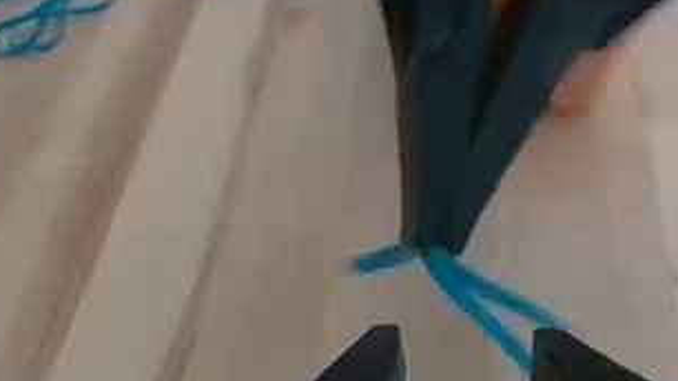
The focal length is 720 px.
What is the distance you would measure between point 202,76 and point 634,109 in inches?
8.53

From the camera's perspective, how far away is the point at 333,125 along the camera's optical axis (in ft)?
1.132

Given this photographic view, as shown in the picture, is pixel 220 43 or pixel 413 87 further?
pixel 220 43

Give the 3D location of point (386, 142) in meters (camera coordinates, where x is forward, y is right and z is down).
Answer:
(0.337, 0.023, -0.022)

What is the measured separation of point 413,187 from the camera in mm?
144

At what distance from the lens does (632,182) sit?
320 mm

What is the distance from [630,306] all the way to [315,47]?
20.5cm

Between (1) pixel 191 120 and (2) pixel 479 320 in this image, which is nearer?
(2) pixel 479 320

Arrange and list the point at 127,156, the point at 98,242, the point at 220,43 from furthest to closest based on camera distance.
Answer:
1. the point at 220,43
2. the point at 127,156
3. the point at 98,242

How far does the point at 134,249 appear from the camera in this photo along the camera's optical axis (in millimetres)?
298

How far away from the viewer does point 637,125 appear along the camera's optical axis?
34.5 cm

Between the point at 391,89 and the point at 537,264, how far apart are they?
4.76 inches

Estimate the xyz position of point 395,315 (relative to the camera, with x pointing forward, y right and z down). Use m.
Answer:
(0.276, 0.022, 0.049)

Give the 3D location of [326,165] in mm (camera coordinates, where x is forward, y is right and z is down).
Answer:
(328, -5, -11)

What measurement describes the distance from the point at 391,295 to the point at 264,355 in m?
0.054

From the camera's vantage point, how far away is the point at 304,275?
289mm

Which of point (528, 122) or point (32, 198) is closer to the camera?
point (528, 122)

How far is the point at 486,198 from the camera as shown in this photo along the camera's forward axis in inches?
5.53

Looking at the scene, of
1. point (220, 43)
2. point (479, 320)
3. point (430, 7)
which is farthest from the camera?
point (220, 43)

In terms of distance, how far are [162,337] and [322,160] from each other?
108 millimetres

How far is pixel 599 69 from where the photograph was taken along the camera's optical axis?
0.326 m

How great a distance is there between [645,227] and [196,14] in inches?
10.11

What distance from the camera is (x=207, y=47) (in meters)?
0.382
